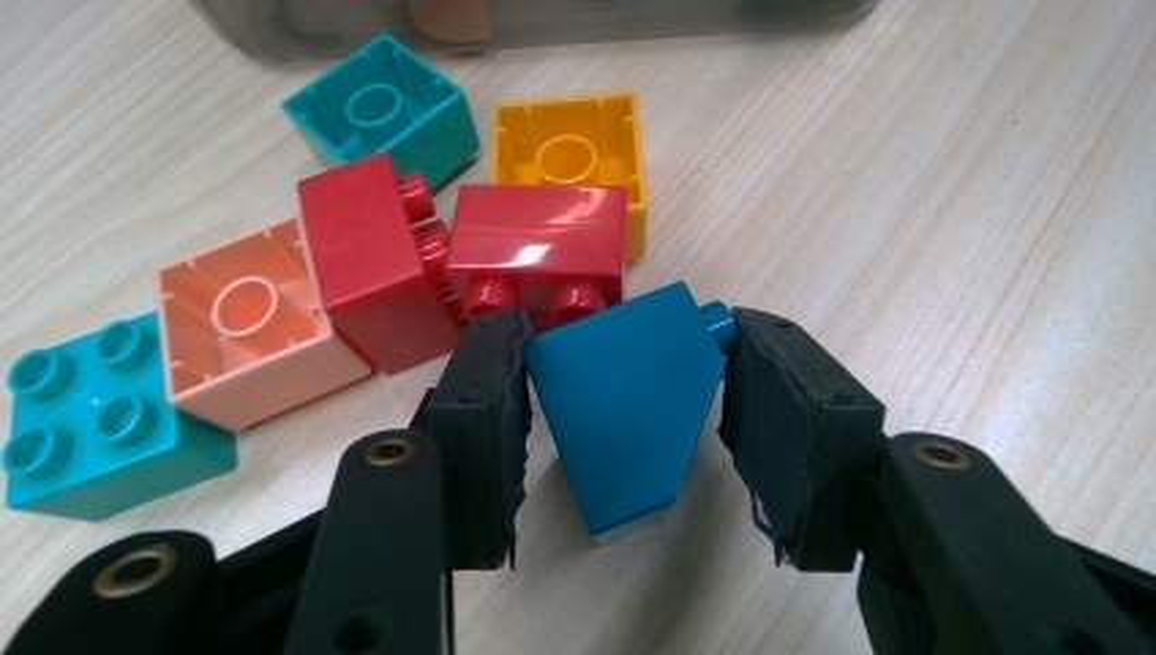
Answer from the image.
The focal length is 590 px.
**Question:** Tapping the loose bricks on its left side as the camera sees it: will that move the loose bricks away from the blue sloped brick located at (628, 402)?
**Answer:** no

**Question:** If my eyes are on the blue sloped brick located at (628, 402) and I'm where the camera is, should I glance left or right to spot the loose bricks?
**Answer:** left

